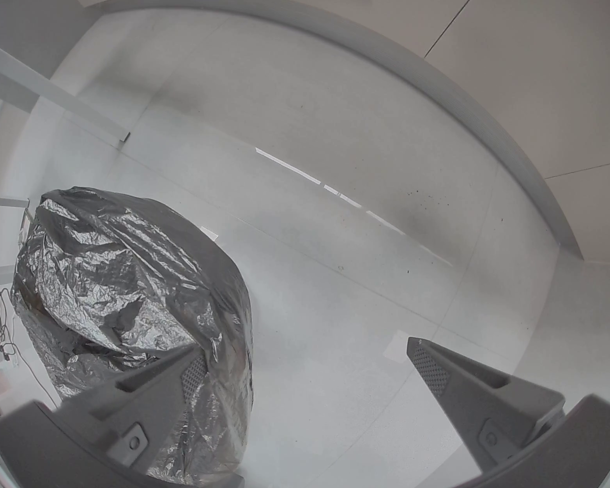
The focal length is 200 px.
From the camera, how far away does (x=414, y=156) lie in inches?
13.86

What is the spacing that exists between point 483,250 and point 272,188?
478mm

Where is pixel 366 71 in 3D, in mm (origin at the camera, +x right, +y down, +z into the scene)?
(133, -374, 342)

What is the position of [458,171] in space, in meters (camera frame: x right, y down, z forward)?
(0.337, -0.157, 0.360)

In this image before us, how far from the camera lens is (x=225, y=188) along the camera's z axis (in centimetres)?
33.2

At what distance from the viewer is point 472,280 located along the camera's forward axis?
0.369 meters

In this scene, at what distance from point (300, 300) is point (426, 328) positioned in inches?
10.77

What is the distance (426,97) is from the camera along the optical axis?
1.157 feet

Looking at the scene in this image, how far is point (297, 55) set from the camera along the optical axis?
0.332m

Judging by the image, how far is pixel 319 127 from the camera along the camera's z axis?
13.34 inches

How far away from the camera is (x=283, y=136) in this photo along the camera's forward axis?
0.335 meters

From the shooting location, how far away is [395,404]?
1.208ft

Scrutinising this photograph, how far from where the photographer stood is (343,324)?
0.352 meters

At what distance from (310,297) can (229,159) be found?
0.930ft

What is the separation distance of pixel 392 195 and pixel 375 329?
0.839ft

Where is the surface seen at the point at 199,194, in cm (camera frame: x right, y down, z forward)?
(-18.7, -8.8, 32.9)

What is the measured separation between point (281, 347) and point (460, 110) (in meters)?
0.624

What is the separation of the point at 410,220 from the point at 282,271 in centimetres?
25.4
